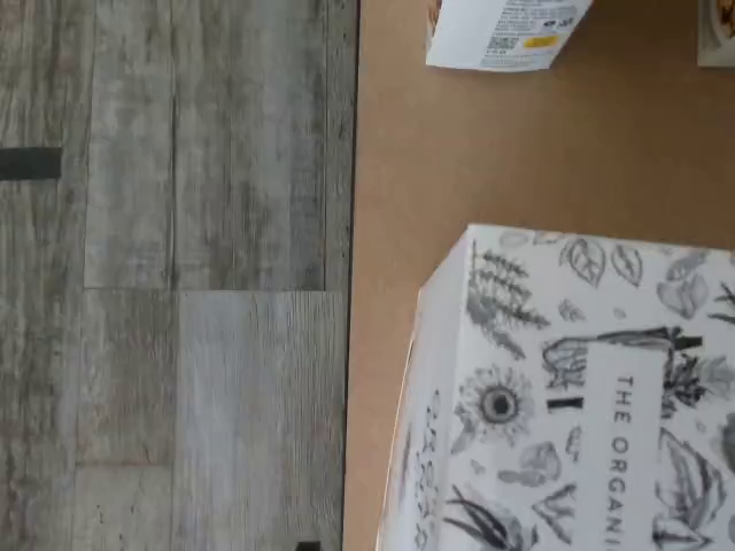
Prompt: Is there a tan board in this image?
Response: yes

